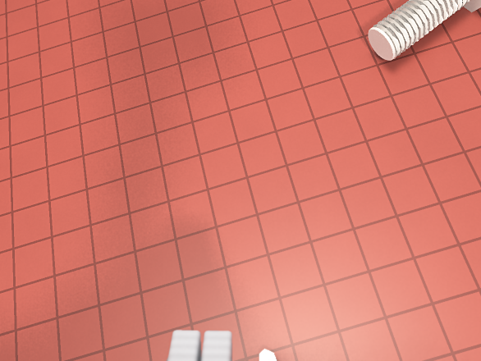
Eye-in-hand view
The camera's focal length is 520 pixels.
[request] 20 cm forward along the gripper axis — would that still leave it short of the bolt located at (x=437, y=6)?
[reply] No.
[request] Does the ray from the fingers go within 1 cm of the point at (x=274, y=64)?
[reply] No.
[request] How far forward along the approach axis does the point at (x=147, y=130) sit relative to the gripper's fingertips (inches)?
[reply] 4.9 in.
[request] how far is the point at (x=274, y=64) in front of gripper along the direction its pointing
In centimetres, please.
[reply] 14.2 cm.
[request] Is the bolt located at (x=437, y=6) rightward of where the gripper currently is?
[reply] Yes.
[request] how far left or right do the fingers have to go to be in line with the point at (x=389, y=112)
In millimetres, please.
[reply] Right by 65 mm.
